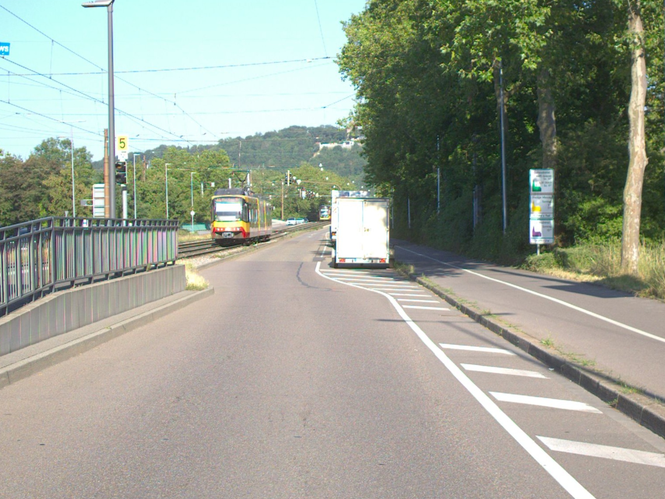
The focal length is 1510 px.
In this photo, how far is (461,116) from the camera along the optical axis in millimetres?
65060

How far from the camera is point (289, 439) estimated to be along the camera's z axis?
36.0 feet

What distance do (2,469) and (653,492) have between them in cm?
401

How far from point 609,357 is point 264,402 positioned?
518 centimetres

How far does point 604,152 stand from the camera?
46.3 meters

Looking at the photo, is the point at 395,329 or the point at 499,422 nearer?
the point at 499,422

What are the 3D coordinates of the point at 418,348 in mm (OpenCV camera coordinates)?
(1110, 1270, 19443)

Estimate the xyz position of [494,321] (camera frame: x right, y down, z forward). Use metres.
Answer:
(2.69, 1.18, 25.15)

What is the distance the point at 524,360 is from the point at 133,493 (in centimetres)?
973

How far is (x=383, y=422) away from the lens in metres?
12.0

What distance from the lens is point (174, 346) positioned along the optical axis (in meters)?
19.0

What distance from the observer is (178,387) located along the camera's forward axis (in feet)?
47.1

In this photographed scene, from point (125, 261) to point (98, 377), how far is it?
28.8 feet

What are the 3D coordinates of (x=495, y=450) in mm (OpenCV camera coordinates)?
(1150, 1413, 10694)

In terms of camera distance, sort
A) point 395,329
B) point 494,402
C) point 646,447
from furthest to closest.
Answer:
point 395,329 > point 494,402 > point 646,447

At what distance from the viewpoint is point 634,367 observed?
619 inches

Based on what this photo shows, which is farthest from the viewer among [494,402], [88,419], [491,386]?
[491,386]

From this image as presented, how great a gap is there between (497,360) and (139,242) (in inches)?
365

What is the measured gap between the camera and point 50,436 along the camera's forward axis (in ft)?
36.3

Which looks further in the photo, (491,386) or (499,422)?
(491,386)

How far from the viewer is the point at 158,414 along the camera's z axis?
12385mm

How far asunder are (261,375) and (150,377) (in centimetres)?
115

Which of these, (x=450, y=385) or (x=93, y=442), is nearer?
(x=93, y=442)
